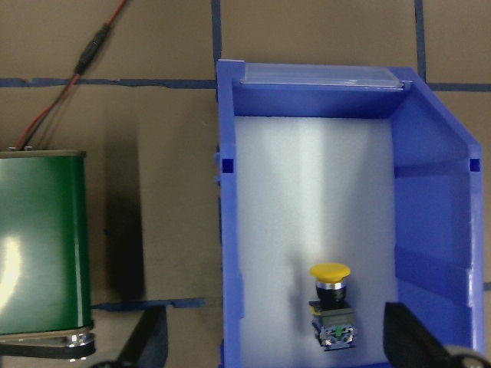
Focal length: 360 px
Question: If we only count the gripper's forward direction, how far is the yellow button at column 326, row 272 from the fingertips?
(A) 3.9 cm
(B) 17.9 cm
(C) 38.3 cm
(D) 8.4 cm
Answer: B

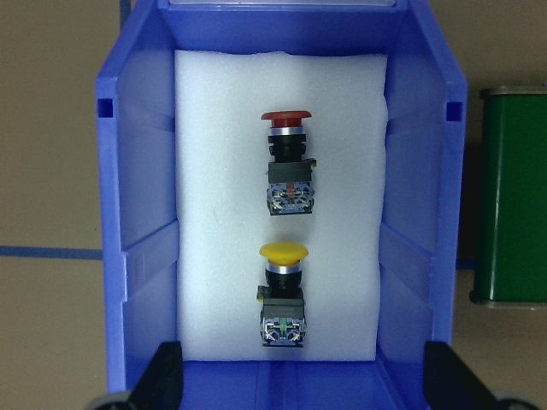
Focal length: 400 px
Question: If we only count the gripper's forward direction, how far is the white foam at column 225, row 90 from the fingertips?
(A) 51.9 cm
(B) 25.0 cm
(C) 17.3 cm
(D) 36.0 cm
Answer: C

